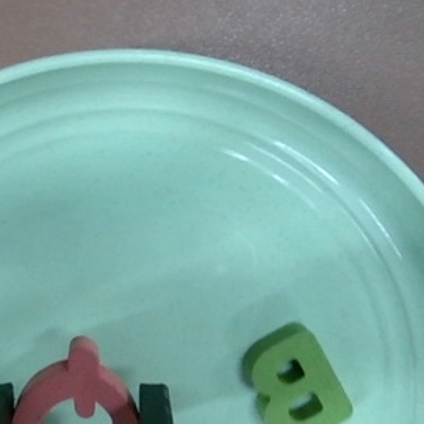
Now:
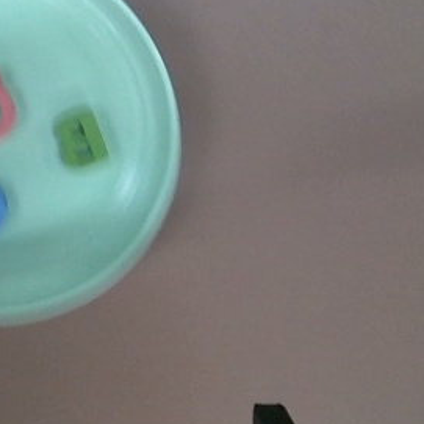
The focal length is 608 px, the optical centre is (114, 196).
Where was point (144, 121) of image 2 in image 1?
[413, 339]
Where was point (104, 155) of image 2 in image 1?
[343, 408]
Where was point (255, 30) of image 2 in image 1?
out of view
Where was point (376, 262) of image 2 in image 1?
out of view
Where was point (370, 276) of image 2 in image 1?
out of view
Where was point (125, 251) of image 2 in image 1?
out of view
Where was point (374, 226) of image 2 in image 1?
out of view
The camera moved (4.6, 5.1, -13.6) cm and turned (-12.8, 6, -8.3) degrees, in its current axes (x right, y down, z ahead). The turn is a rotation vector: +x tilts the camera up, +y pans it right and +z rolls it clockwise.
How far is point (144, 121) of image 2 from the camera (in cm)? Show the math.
Same point in image 1: (413, 339)
Lens distortion: small
Corrected for the turn = (413, 339) rotated by (12.8, -6, 8.3) degrees = (317, 232)
Shift in x = 317 - 144 = 173 px
Pixels from centre = 317 - 114 = 203 px
Depth = (focal length * move right - pixels from centre * move ahead) / shift = (608 * 4.6 - 203 * (-13.6)) / 173 = (2796.8 - (-2760.8)) / 173 = 5557.6 / 173 = 32.1 cm
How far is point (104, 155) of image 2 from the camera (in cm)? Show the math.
Same point in image 1: (343, 408)
Lens distortion: small
Corrected for the turn = (343, 408) rotated by (12.8, -6, 8.3) degrees = (242, 284)
Shift in x = 242 - 104 = 138 px
Pixels from centre = 242 - 114 = 128 px
Depth = (focal length * move right - pixels from centre * move ahead) / shift = (608 * 4.6 - 128 * (-13.6)) / 138 = (2796.8 - (-1740.8)) / 138 = 4537.6 / 138 = 32.9 cm
